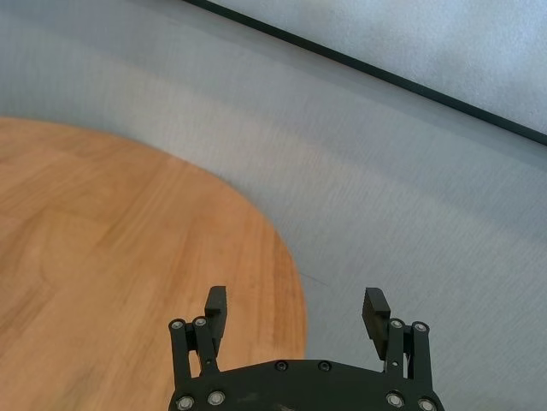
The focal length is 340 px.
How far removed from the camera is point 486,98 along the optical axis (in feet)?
1.390

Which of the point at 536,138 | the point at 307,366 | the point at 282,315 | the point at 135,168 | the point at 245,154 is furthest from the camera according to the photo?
the point at 245,154

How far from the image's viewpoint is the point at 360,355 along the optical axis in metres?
0.665

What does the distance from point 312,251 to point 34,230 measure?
41.1cm

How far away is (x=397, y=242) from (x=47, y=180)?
0.514m

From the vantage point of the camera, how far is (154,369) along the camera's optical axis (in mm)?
260

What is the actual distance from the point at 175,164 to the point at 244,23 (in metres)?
0.246

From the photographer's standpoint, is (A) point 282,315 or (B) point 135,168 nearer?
(A) point 282,315

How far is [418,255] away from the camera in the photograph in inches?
21.77

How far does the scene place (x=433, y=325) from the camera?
0.596 m

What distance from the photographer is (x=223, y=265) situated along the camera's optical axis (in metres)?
0.392

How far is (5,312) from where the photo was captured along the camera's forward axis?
259mm

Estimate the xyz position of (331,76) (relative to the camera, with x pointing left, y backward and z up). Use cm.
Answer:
(-8.3, -48.1, 18.7)

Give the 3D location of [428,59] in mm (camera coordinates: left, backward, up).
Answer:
(-197, -424, 187)

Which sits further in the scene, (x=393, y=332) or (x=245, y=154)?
(x=245, y=154)

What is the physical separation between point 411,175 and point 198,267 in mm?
339

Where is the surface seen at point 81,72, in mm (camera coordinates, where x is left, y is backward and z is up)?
(334, -581, 235)

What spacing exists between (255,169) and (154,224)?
212 millimetres

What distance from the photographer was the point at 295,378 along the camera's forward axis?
106 millimetres

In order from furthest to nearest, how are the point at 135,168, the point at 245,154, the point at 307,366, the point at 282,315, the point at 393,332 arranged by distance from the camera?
1. the point at 245,154
2. the point at 135,168
3. the point at 282,315
4. the point at 393,332
5. the point at 307,366

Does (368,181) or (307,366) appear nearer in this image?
(307,366)

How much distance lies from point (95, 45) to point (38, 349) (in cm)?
50.2

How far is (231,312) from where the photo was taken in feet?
1.098
